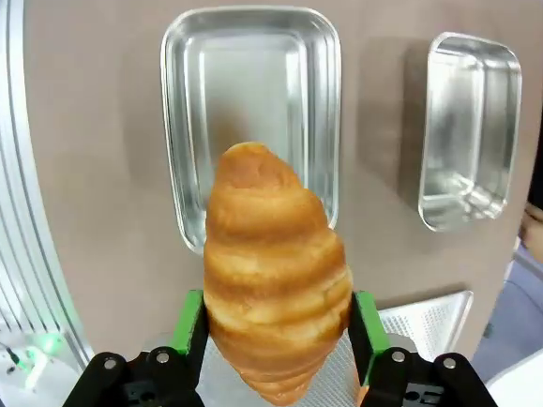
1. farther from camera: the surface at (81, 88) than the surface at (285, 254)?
Yes.
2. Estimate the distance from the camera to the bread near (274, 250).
112 mm.
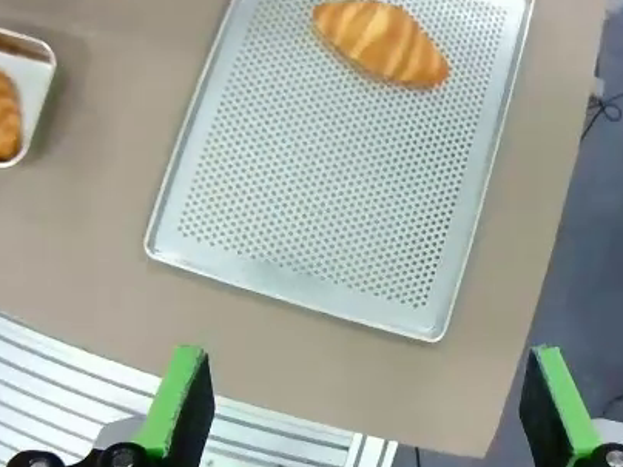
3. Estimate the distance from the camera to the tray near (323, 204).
544 mm.
